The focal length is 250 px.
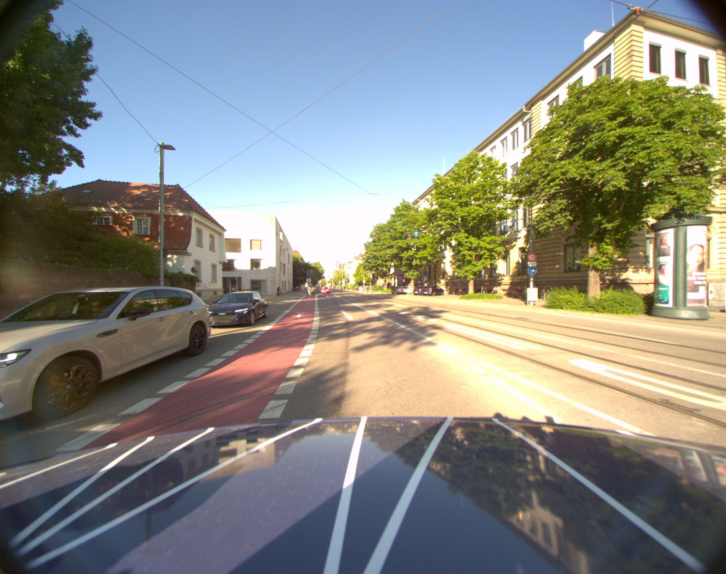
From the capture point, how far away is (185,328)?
569 centimetres

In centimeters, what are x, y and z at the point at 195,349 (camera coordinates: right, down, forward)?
(-408, 144, 616)

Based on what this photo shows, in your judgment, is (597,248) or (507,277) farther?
(507,277)

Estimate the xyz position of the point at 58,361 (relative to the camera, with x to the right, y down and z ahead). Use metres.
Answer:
(-3.79, 0.89, 3.15)

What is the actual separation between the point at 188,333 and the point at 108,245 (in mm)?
13497

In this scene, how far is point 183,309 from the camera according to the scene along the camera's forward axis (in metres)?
5.93

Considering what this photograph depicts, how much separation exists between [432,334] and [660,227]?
12.3m

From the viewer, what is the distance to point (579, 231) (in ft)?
51.9

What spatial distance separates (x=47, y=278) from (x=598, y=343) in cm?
1866

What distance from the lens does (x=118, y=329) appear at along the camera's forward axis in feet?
13.4

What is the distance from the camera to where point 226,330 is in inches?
406

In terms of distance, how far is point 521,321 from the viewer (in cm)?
1153

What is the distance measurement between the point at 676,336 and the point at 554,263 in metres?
16.3

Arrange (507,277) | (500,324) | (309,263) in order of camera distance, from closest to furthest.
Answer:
(500,324) → (507,277) → (309,263)

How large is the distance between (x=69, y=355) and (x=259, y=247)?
43870 millimetres

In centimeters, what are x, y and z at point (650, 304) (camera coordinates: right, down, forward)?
(1451, 72, 1292)

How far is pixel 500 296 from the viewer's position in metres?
26.1

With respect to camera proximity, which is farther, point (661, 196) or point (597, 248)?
point (597, 248)

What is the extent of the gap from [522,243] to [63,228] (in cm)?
3382

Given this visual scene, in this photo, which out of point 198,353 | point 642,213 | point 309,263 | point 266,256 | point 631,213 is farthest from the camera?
point 309,263

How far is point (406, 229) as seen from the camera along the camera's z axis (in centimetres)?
3847

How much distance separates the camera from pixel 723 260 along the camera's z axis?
1897 centimetres

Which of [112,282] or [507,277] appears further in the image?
[507,277]
